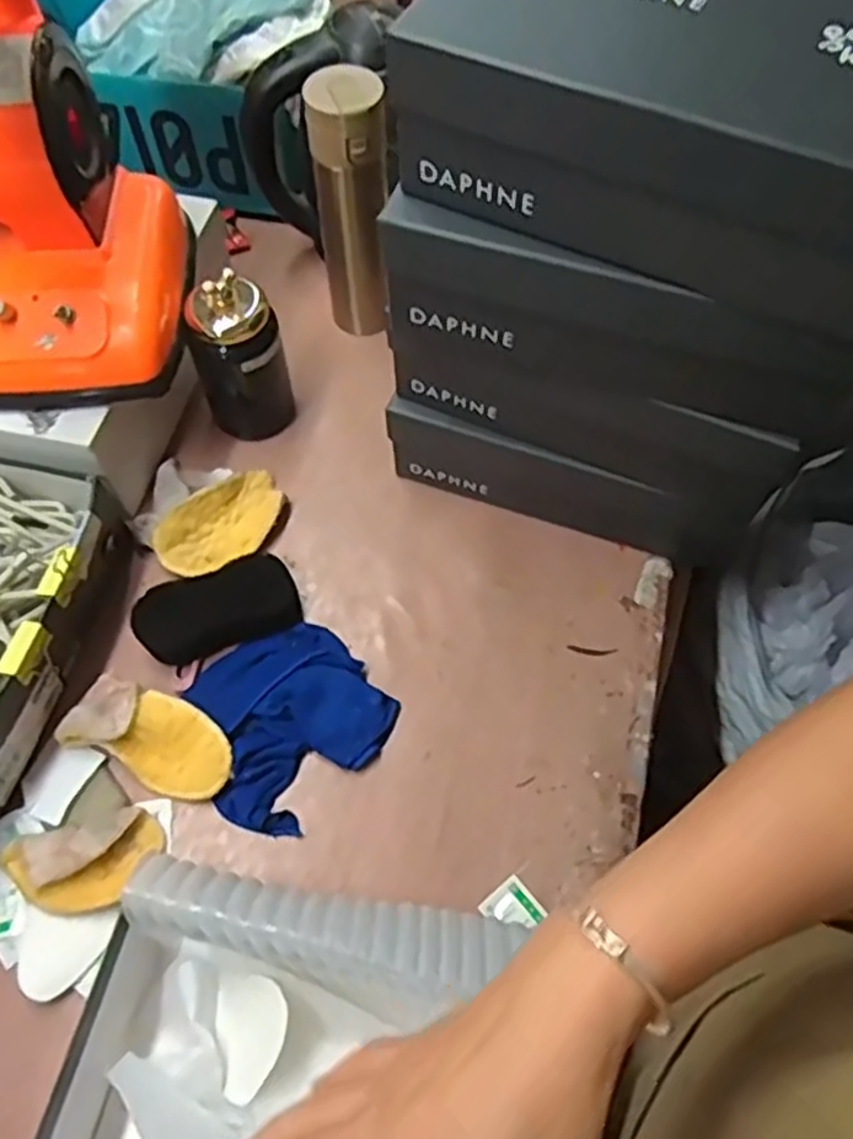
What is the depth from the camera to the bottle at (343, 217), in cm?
75.4
